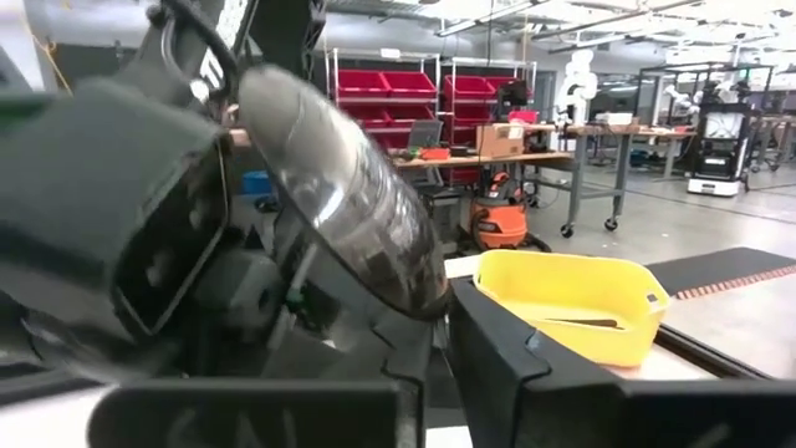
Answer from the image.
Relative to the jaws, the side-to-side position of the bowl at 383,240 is 0.5 inches left.
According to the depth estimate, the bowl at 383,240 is 3.2 inches from the camera.
